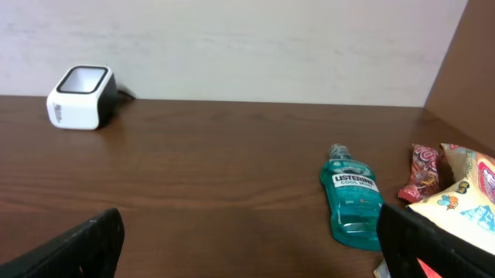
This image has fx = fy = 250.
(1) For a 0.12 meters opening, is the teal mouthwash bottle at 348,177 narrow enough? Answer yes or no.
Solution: yes
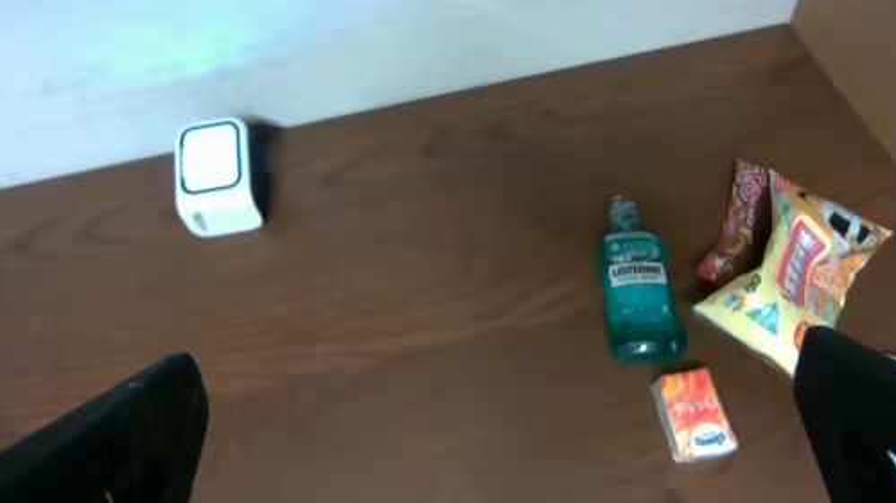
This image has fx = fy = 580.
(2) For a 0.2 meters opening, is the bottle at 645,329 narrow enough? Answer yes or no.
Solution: yes
